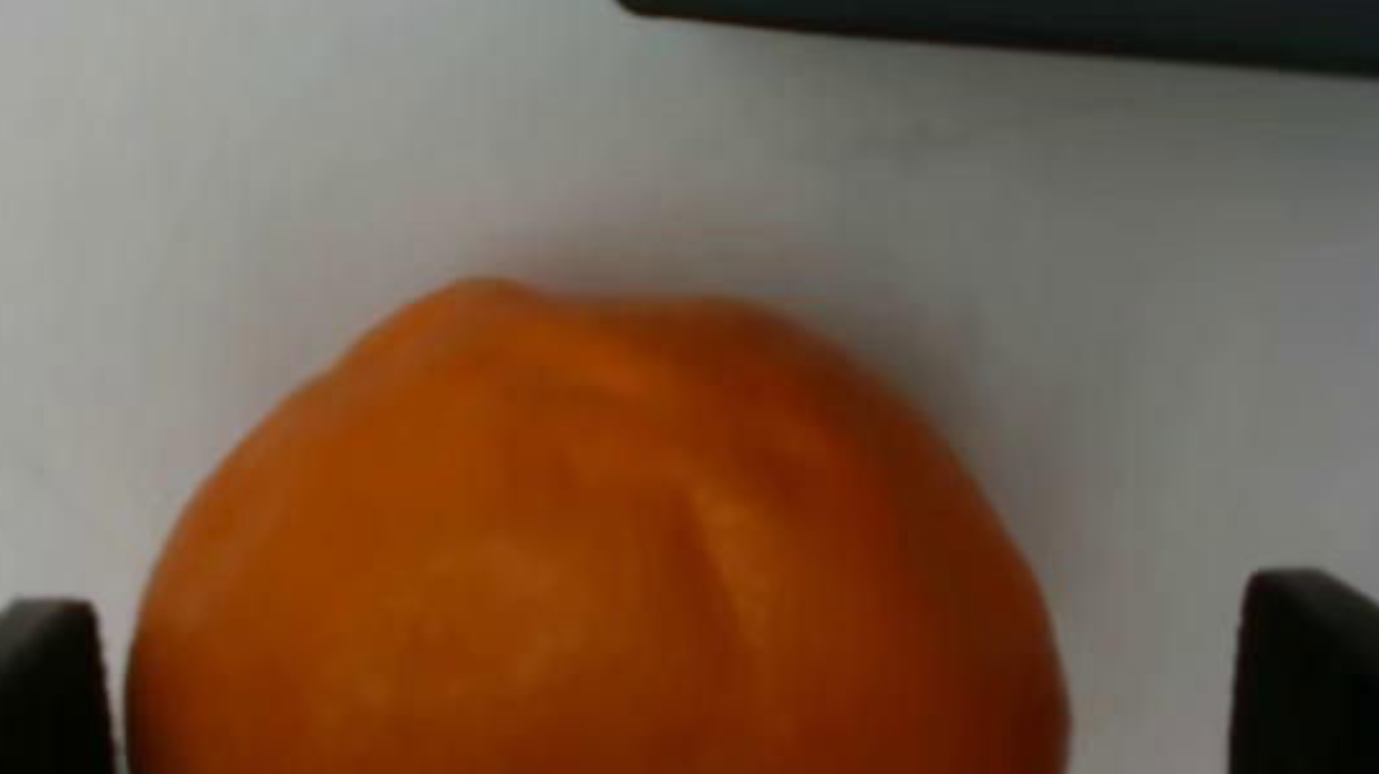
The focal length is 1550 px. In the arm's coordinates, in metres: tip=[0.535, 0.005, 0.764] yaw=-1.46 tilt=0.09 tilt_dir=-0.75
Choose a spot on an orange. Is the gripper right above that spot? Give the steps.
Orange: at (598, 597)
Spot straight below the gripper: (680, 673)
Offset right in the picture ~ -0.007 m
Offset up in the picture ~ 0.013 m
Picture right, in the arm's axes = (cos(yaw), sin(yaw)) = (cos(-1.46), sin(-1.46)) = (0.111, -0.994)
Picture up, in the arm's axes = (-sin(yaw), cos(yaw)) = (0.994, 0.111)
Move = offset right * picture right + offset up * picture up = -0.007 * (0.111, -0.994) + 0.013 * (0.994, 0.111) = (0.012, 0.008) m
Goal = tip + move = (0.535, 0.005) + (0.012, 0.008) = (0.547, 0.013) m
Distance to move = sqrt(0.012**2 + 0.008**2) = 0.014 m
Lined up (within 0.02 m)? 0.014 < 0.02, so yes
